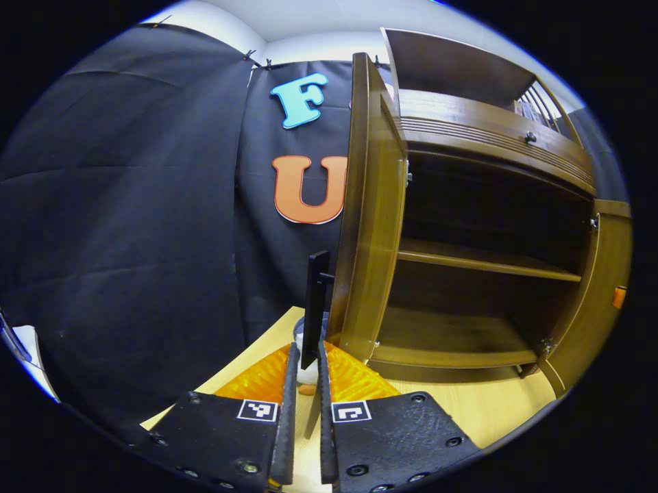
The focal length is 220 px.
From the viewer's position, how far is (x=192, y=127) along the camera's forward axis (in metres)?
0.487

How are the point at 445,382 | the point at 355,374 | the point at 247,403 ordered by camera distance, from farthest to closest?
the point at 445,382
the point at 355,374
the point at 247,403

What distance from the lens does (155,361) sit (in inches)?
17.35

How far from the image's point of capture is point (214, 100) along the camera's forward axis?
51.9 centimetres

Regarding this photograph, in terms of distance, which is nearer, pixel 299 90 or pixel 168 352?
pixel 168 352

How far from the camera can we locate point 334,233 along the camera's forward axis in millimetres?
767

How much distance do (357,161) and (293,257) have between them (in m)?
0.698

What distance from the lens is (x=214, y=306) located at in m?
0.659

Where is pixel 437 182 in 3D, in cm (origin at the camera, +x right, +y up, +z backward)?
(32.2, 21.4, -56.6)

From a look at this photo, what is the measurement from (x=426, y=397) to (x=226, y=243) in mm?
743

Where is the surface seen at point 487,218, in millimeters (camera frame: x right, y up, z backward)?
(498, 100, -552)

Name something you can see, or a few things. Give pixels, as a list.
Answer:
- plush toy (308,375)
- light wooden floor (496,405)

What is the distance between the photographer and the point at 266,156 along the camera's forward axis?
2.412 feet

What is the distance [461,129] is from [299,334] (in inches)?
19.99

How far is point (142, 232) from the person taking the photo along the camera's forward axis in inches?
16.62

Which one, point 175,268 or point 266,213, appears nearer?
point 175,268

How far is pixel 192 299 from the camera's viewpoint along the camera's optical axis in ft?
1.913

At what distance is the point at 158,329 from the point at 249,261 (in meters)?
0.451
